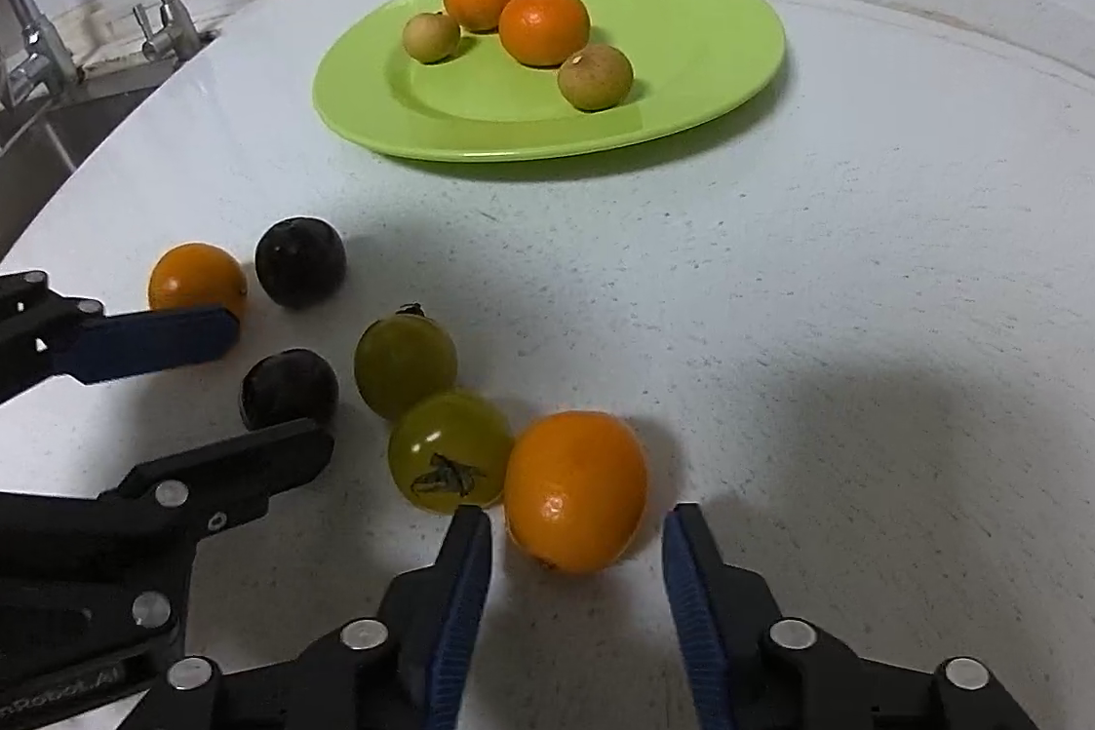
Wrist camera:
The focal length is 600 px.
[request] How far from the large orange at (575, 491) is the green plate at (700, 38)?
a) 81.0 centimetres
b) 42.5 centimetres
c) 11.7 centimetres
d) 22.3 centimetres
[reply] d)
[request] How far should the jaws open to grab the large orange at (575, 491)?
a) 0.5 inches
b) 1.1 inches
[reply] b)
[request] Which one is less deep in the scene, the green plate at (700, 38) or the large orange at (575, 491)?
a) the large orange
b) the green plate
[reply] a)
